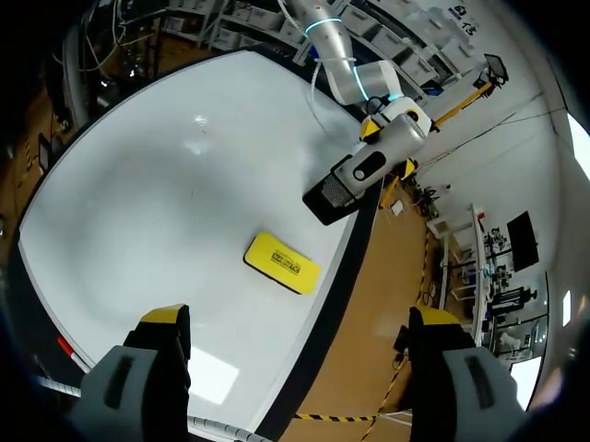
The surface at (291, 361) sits 247 mm from the camera.
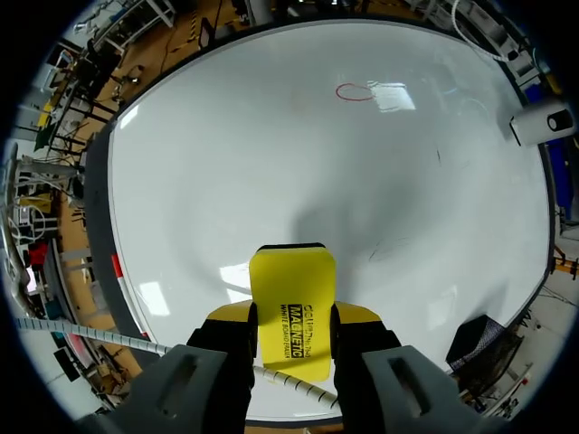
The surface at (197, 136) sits 180 mm from the camera.
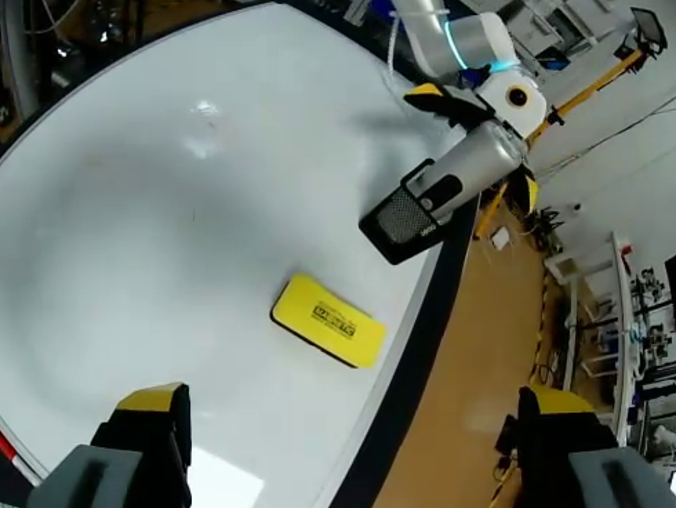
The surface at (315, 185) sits 350 mm from the camera.
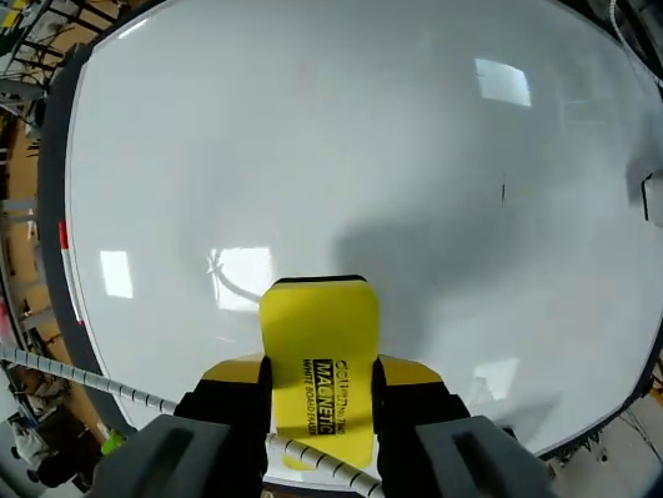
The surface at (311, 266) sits 177 mm from the camera.
